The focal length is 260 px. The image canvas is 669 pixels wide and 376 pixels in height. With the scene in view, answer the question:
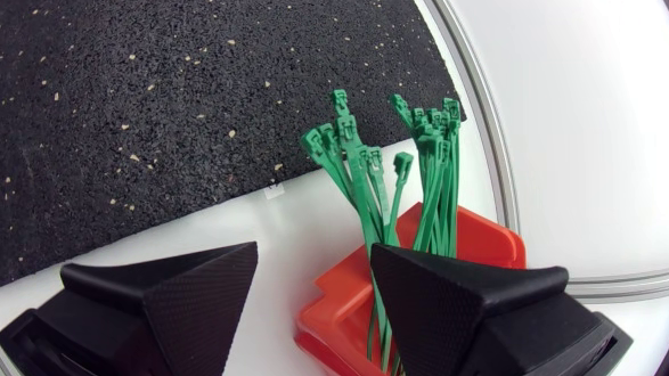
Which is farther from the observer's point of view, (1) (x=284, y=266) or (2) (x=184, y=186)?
(1) (x=284, y=266)

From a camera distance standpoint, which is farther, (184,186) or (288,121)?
(288,121)

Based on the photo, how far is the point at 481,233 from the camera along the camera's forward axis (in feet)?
0.55

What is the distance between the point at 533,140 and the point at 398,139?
32.7 cm

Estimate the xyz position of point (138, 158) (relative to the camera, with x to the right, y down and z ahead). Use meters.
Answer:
(-0.112, -0.016, 0.117)

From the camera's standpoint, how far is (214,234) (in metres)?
0.15

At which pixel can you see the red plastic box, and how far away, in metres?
[490,247], 0.165 metres

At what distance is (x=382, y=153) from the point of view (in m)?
0.23

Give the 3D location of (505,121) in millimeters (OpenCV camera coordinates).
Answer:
(322, -121, 397)

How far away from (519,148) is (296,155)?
0.43 m

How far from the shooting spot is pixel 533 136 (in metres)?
0.36

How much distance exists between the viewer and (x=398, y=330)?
0.282ft

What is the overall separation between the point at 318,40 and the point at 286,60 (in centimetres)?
4.4

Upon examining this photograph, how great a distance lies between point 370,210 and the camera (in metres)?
0.13

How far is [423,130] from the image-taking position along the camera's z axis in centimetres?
14.3

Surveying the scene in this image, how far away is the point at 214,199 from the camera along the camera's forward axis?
14.4cm

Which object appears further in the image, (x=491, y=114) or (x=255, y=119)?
(x=491, y=114)

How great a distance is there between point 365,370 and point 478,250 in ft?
0.42
